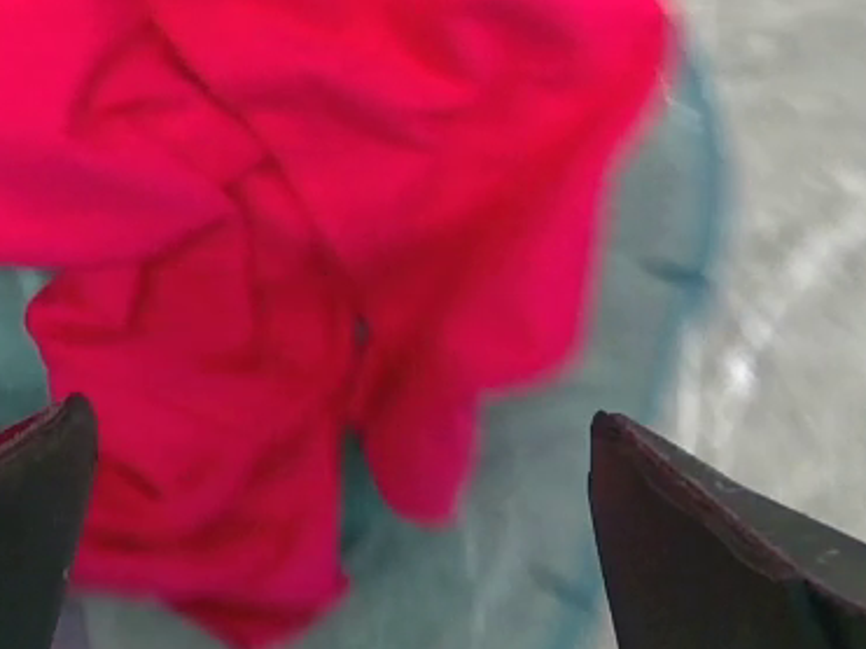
Prompt: The red cloth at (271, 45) on the left side of the tool?
Response: Yes.

Prompt: how far forward along the gripper's axis is the red cloth relative to the finger tips
Response: 5.1 inches.

